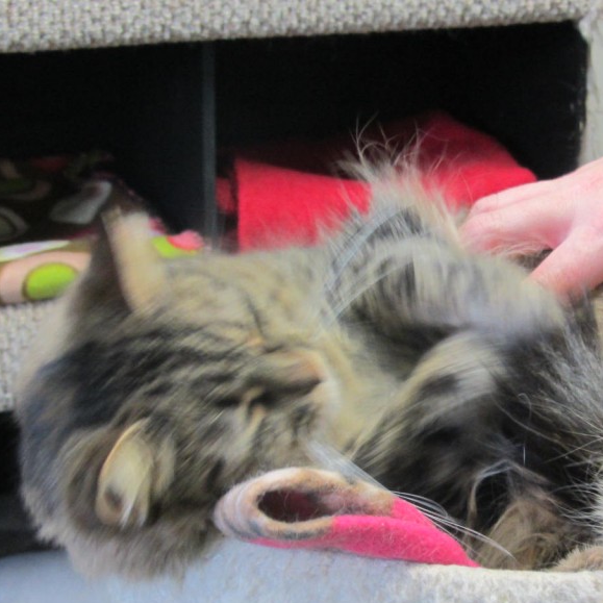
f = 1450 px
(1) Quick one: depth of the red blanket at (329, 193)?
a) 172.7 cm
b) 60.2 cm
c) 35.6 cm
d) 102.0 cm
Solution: d
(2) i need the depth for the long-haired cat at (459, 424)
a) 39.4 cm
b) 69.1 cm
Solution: b
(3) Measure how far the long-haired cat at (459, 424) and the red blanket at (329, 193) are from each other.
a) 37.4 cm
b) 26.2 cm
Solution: a
